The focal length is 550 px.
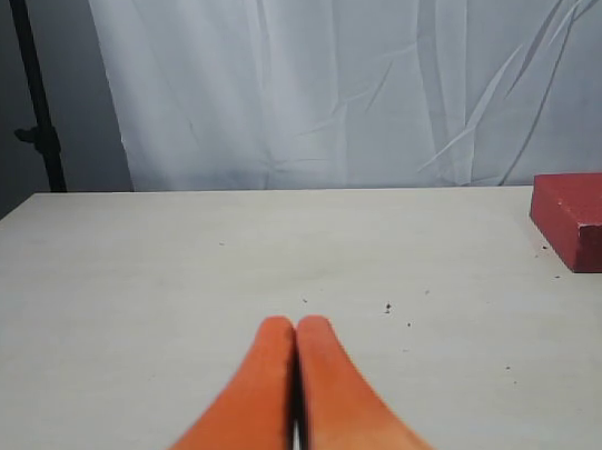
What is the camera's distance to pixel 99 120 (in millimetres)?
753

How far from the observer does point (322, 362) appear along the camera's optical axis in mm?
95

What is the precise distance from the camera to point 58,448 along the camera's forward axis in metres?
0.351

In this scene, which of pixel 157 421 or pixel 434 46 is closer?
pixel 157 421

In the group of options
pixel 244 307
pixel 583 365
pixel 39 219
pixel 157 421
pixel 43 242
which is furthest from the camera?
pixel 39 219

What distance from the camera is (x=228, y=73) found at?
2.226 ft

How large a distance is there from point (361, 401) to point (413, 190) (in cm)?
62.3

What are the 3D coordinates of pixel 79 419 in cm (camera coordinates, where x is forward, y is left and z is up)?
(37.1, 14.9, -13.1)

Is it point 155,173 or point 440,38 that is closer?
point 440,38

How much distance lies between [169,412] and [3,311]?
0.708 ft

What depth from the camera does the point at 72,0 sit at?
683 mm

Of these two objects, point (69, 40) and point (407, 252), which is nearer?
point (407, 252)

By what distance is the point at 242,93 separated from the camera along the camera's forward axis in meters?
0.688

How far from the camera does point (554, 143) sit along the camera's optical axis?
69.0 cm

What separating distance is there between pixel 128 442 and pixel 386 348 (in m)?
0.194

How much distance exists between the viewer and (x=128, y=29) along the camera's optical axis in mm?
666

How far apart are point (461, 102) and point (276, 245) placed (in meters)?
0.295

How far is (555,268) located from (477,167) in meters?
0.226

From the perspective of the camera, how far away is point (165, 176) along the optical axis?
75.2 cm

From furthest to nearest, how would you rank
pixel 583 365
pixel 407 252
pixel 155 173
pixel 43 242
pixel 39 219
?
pixel 155 173 > pixel 39 219 > pixel 43 242 > pixel 407 252 > pixel 583 365

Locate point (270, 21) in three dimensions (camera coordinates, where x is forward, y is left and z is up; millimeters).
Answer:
(645, 36, 241)

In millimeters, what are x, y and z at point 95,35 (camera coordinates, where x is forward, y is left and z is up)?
(700, 265, 245)

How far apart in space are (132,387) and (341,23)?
1.508 feet
